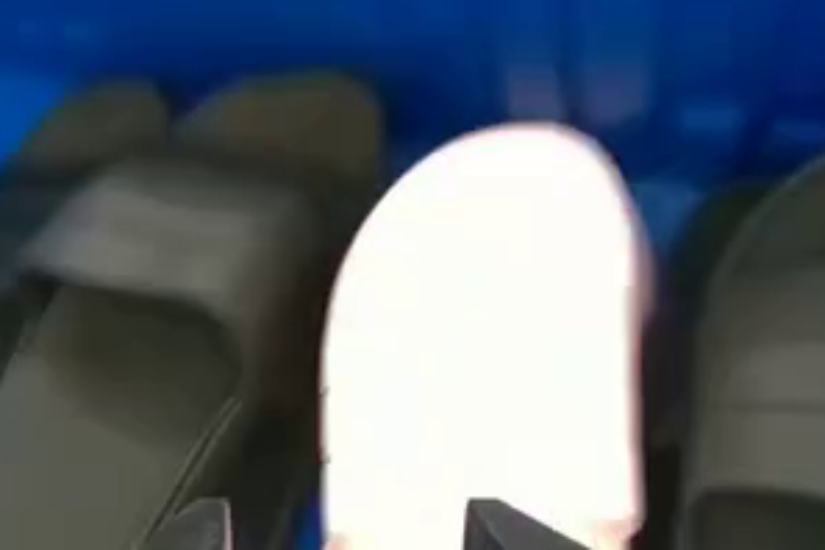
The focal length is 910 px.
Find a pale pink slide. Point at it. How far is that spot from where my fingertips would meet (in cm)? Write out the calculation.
Where the fingertips would meet: at (368, 535), depth ~ 10.9 cm
Pale pink slide: at (493, 287), depth ~ 28.0 cm
Ahead = object depth - fingertip depth = 28.0 - 10.9 = 17.1 cm
Right of the fingertips ~ 5.5 cm
Down from the fingertips ~ -4.7 cm
Straight-line distance = sqrt(ahead**2 + right**2 + down**2) = sqrt(17.1**2 + 5.5**2 + (-4.7)**2) = 18.6 cm
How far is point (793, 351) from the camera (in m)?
0.24
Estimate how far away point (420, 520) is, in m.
0.27
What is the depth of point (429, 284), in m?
0.29
